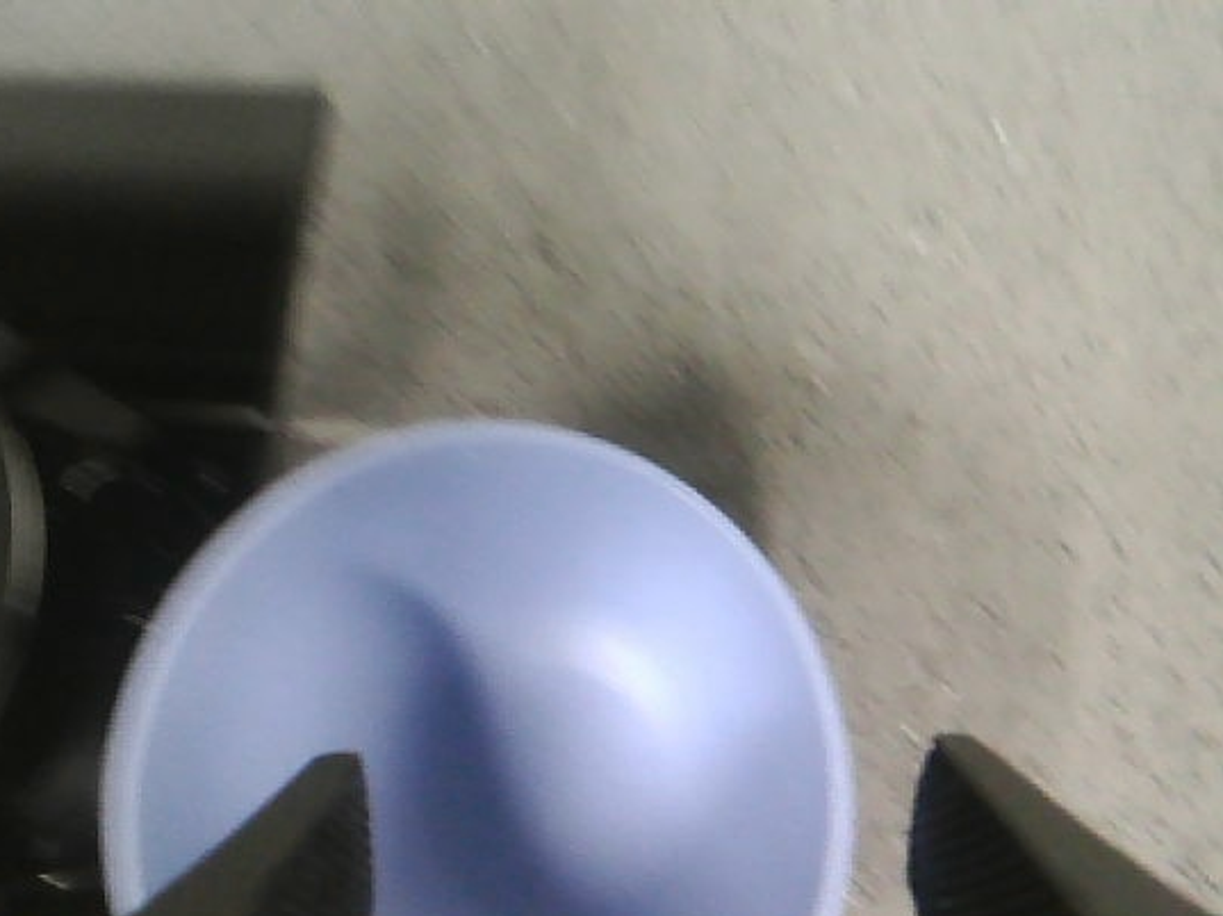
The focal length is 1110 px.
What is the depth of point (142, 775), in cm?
23.0
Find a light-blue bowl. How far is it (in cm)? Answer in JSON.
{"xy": [575, 677], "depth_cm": 28.4}
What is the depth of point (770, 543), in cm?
30.3
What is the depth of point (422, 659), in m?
0.271
